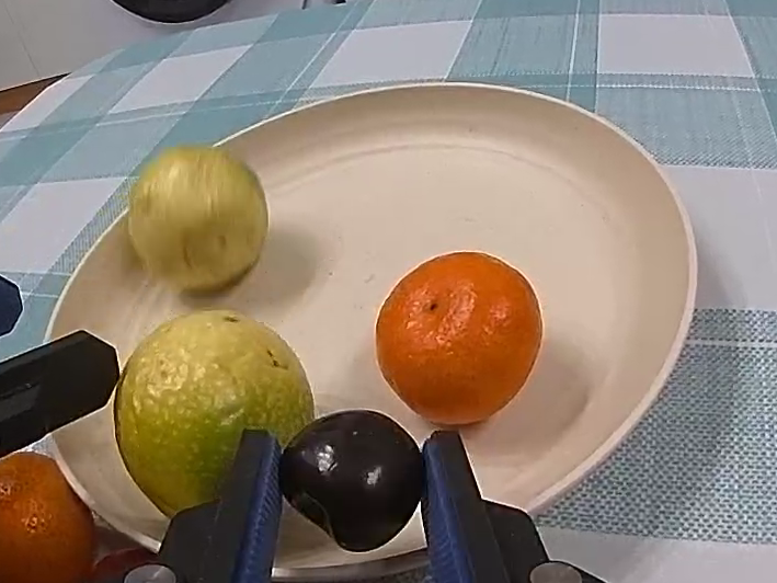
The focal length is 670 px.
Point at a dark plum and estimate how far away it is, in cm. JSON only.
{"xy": [353, 478], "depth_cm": 11.1}
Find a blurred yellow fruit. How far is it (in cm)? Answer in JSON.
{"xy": [200, 218], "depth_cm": 20.4}
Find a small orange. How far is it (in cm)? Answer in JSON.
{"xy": [460, 338], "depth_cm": 14.5}
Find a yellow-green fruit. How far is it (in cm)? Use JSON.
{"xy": [206, 392], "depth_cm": 13.6}
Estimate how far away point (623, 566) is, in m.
0.130
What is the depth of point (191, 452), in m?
0.133
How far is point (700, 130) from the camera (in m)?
0.234
